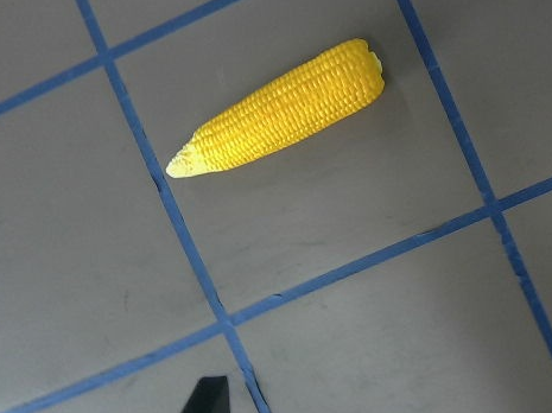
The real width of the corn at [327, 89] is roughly 4.6 cm.
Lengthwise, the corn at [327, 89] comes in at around 18.4 cm.
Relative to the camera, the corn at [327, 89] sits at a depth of 39.6 cm.
